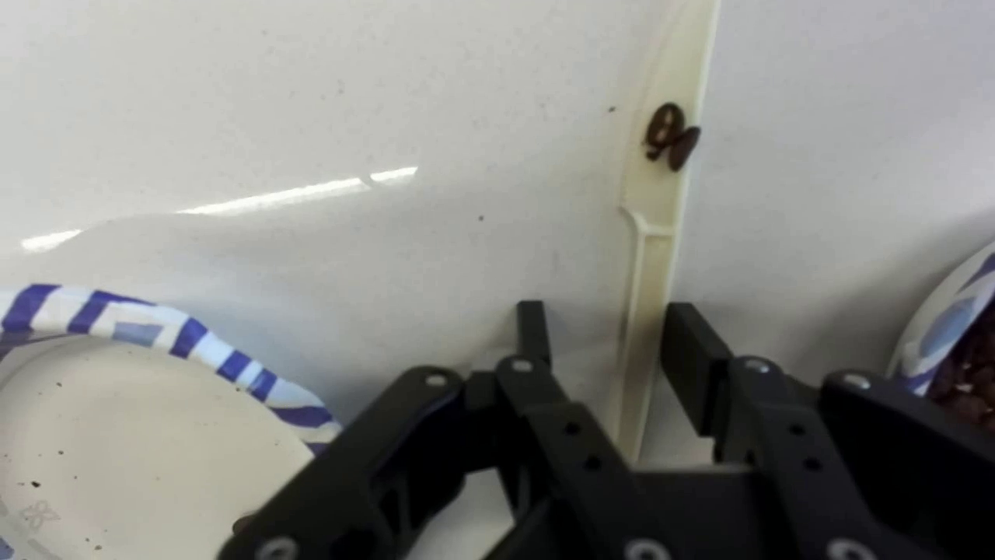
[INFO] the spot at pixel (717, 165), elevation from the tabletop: 0 inches.
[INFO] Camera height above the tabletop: 6 inches.
